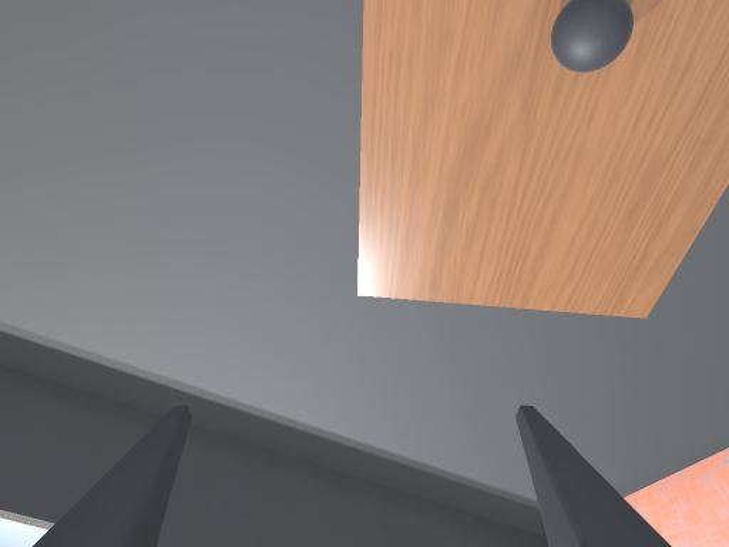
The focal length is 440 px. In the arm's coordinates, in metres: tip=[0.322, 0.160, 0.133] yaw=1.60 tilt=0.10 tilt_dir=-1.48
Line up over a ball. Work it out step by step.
Ball: at (591, 33)
Where the gripper would land: (390, 127)
Error right in the picture ≈ 0.100 m
Error up in the picture ≈ 0.068 m
Picture right, in the arm's axes = (cos(yaw), sin(yaw)) = (cos(1.60), sin(1.60)) = (-0.029, 1.000)
Picture up, in the arm's axes = (-sin(yaw), cos(yaw)) = (-1.000, -0.029)
Move = error right × picture right + error up × picture up = 0.100 × (-0.029, 1.000) + 0.068 × (-1.000, -0.029) = (-0.071, 0.098) m
Goal = tip + move = (0.322, 0.160) + (-0.071, 0.098) = (0.251, 0.258) m
Distance to move = √((-0.071)² + 0.098²) = 0.121 m
Lined up already (within 0.02 m)? 0.121 ≥ 0.02, so no
